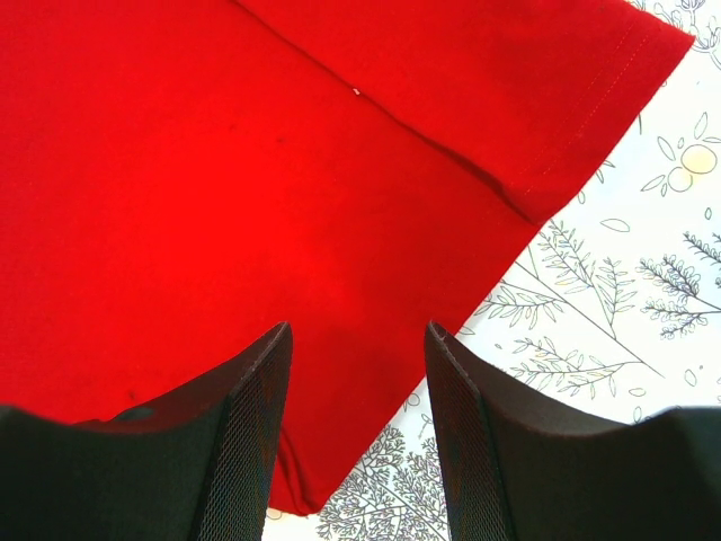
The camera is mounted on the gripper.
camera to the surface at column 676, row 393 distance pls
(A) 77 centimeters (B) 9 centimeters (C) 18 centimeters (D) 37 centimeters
(C) 18 centimeters
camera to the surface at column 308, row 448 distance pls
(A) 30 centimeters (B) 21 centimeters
(B) 21 centimeters
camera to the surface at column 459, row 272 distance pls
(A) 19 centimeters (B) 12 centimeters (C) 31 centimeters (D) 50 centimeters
(A) 19 centimeters
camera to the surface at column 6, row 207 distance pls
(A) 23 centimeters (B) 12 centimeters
(A) 23 centimeters
